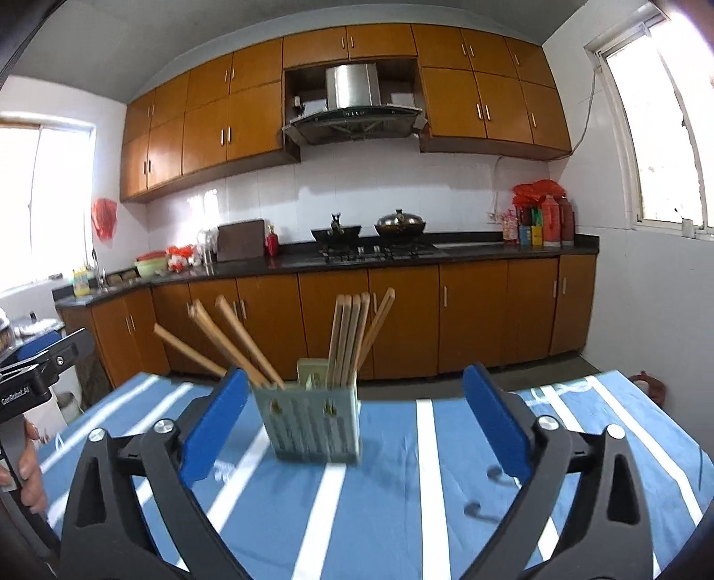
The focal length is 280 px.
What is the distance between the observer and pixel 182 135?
1.507 m

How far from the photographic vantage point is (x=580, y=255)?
1.313m

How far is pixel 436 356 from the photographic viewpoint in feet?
5.038

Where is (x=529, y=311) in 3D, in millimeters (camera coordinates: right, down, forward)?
(1041, 130, 1423)

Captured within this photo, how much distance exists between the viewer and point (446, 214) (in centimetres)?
188.8

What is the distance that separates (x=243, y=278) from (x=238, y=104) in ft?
3.981

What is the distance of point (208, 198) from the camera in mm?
1984

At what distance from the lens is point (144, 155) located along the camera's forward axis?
154.9 centimetres

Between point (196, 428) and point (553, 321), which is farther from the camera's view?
point (553, 321)

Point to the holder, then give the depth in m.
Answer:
[313, 424], 0.323 m

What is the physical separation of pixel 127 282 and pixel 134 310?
0.463 metres

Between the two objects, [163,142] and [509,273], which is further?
[163,142]

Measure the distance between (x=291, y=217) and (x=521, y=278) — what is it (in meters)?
1.623

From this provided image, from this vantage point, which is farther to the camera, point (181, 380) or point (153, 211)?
point (153, 211)

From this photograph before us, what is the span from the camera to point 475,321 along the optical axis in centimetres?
146.4

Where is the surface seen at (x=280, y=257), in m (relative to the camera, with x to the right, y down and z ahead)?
(-0.529, -0.222, 1.857)

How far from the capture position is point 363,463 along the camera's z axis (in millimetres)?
339

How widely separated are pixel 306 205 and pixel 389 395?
1.426m
